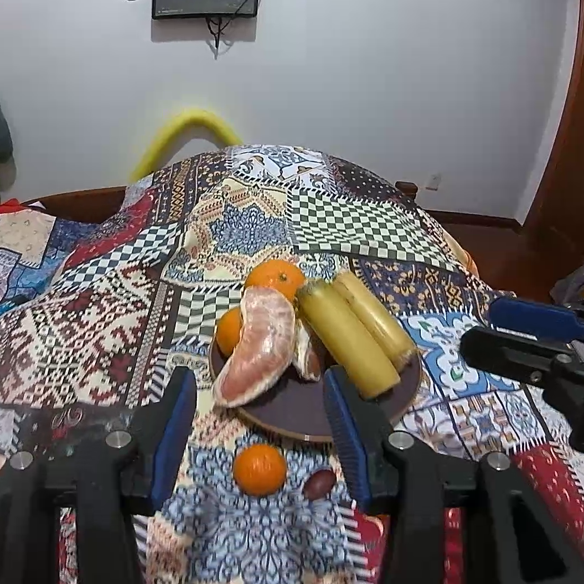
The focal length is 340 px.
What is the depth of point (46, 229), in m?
0.763
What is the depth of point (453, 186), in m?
1.681
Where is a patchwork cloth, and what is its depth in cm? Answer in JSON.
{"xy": [280, 570], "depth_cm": 15.9}
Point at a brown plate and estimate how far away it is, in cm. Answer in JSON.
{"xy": [289, 410], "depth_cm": 26.2}
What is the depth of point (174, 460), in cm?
8.1
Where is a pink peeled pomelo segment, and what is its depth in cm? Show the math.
Position in the image: (262, 355)
Endpoints: (237, 344), (291, 361)
Apparent size = √((291 - 237)² + (361 - 344)²) = 57 px
Actual size ≈ 4.3 cm
Depth = focal length × actual size / apparent size = 340 × 4.3 / 57 = 25.6 cm
